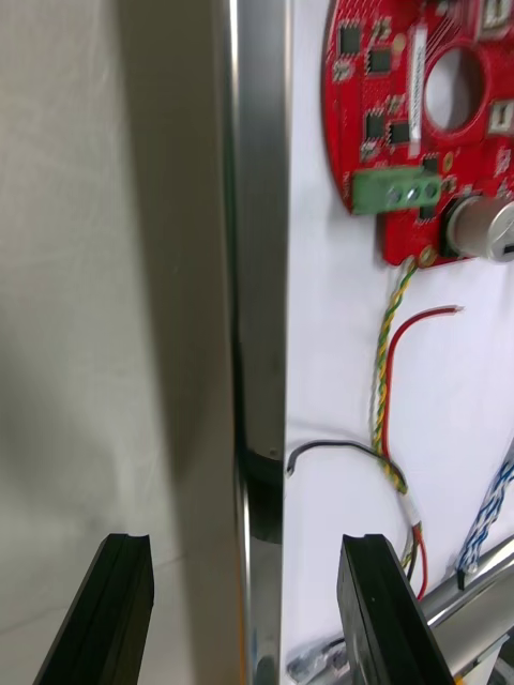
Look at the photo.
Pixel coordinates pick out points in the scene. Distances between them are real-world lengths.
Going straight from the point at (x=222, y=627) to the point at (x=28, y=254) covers fifteen centimetres.
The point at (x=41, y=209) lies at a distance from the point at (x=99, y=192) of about one centimetre.
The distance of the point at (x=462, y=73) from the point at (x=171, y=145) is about nine centimetres.
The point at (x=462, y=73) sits twelve centimetres from the camera.
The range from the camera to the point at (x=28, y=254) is eight centimetres.
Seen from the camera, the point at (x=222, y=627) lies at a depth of fifteen centimetres.
